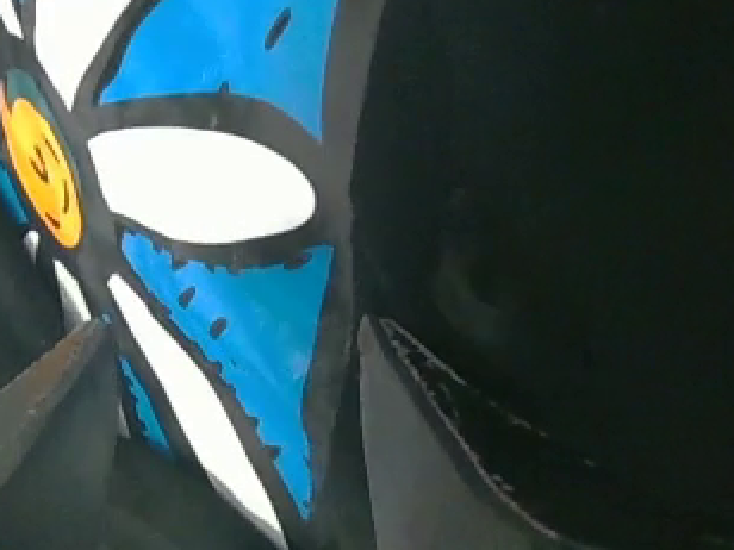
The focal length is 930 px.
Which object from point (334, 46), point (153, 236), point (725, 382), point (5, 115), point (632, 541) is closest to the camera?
point (632, 541)

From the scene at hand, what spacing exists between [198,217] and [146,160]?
0.02 meters

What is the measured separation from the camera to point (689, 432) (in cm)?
11.7

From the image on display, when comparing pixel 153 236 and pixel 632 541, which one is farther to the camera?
pixel 153 236

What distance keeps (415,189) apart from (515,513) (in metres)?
0.06

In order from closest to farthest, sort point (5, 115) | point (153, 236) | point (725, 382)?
point (725, 382)
point (153, 236)
point (5, 115)

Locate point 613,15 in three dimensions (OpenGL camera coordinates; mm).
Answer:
(27, 29, -106)

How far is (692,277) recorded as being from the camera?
11.1 cm

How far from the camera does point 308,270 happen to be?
0.512ft

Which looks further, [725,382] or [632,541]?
[725,382]

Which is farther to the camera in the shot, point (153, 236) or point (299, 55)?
point (153, 236)

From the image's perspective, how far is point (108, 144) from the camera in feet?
0.61

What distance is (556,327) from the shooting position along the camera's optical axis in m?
0.12

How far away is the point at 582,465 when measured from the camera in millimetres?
92

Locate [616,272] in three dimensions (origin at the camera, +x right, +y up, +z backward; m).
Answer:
(0.030, 0.000, -0.117)

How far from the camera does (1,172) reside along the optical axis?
9.37 inches

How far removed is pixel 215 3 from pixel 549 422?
0.09m

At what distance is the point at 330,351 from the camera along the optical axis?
0.519 feet

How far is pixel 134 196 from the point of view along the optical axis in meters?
0.19

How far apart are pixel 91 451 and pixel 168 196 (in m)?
0.07

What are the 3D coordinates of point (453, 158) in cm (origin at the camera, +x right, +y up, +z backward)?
(1.1, 1.6, -12.6)

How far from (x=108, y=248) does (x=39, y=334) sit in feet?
0.17
